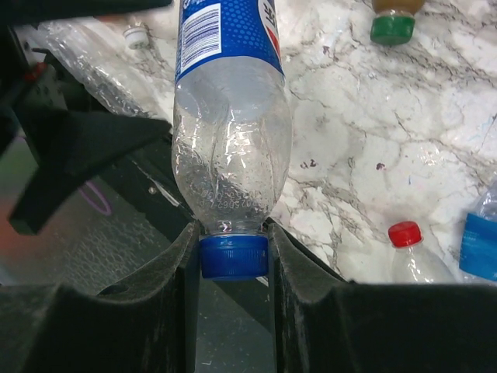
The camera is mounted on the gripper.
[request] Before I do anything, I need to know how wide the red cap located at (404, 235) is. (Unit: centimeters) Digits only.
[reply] 3.1
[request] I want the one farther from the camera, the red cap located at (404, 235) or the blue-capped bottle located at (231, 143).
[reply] red cap
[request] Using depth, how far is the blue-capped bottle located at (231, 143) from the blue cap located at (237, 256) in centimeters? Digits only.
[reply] 4.8
